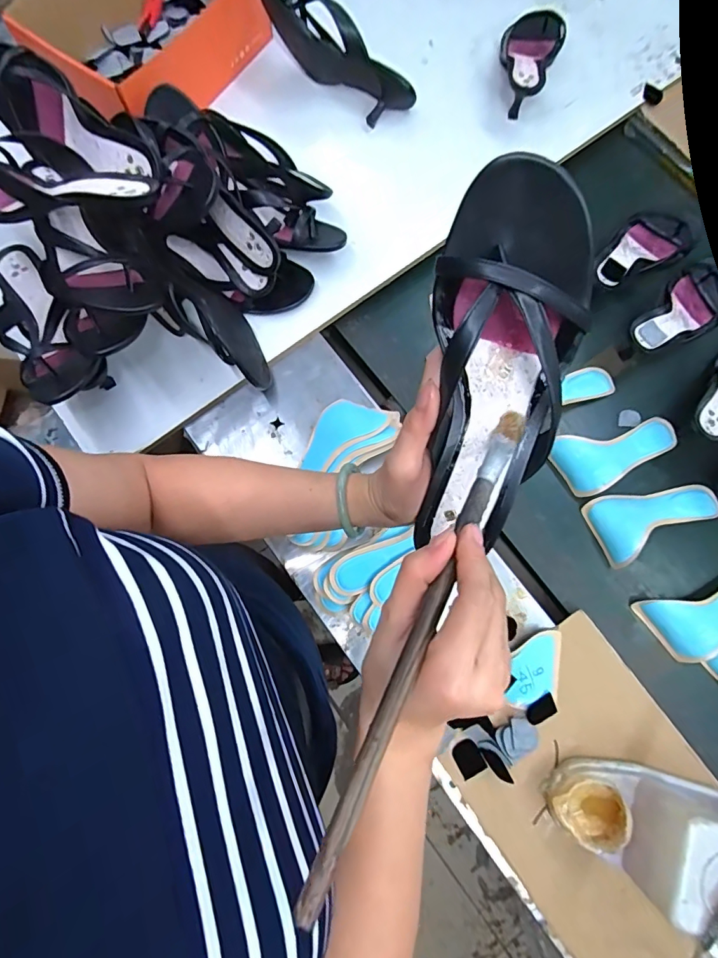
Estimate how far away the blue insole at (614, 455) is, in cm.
62.2
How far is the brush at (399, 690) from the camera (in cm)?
23.4
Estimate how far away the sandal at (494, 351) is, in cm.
28.1
